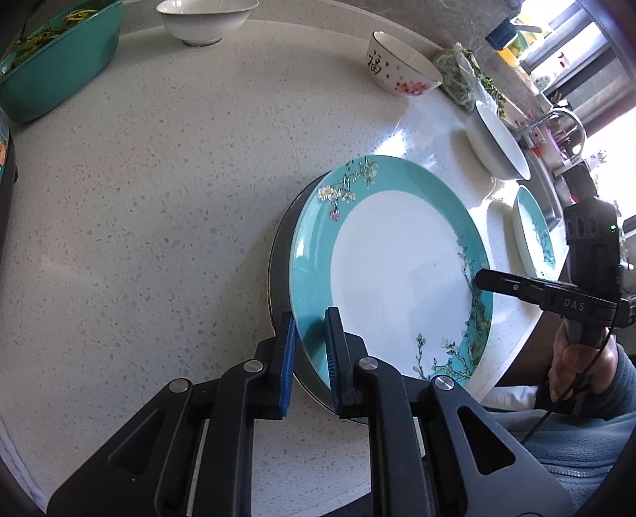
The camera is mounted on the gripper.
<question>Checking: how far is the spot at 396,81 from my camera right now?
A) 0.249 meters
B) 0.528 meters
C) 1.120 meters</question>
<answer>A)</answer>
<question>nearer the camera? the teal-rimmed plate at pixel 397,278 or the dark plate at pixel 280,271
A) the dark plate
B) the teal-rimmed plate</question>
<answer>A)</answer>
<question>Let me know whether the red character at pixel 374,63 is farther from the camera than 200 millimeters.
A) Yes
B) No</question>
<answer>A)</answer>
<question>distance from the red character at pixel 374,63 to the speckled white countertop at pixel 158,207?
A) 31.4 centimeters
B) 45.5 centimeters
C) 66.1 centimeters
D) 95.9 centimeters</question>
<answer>A)</answer>
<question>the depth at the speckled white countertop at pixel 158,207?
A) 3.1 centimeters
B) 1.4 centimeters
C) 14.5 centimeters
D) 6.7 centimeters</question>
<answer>C)</answer>
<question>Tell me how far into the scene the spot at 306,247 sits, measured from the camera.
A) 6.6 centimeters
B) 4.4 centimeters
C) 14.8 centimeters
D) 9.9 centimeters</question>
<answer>C)</answer>
